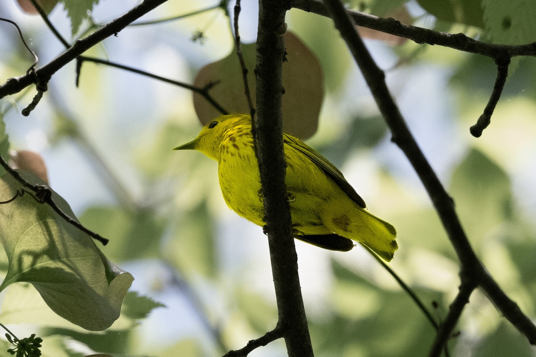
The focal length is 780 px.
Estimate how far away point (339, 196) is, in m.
0.375
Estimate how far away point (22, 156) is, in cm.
33.8
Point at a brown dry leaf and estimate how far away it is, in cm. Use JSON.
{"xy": [293, 85], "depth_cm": 36.7}
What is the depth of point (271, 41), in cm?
27.6
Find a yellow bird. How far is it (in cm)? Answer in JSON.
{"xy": [305, 189], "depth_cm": 37.1}
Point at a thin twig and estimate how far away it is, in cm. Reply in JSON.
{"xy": [160, 78], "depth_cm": 35.0}
